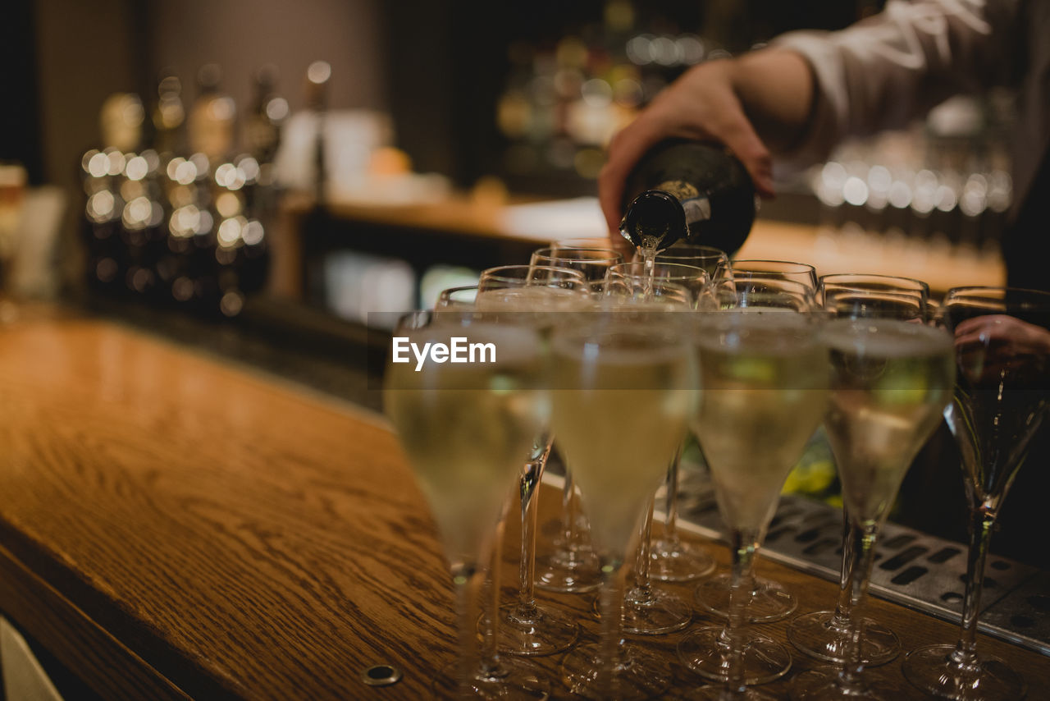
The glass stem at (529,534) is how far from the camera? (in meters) Maybe 0.799 m.
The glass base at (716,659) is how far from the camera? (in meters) Maybe 0.750 m.
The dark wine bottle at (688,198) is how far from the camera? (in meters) Maybe 0.884 m.
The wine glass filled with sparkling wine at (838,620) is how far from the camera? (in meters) Maybe 0.775 m.
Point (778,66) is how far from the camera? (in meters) Maybe 1.063 m.
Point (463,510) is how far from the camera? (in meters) Maybe 0.646 m.
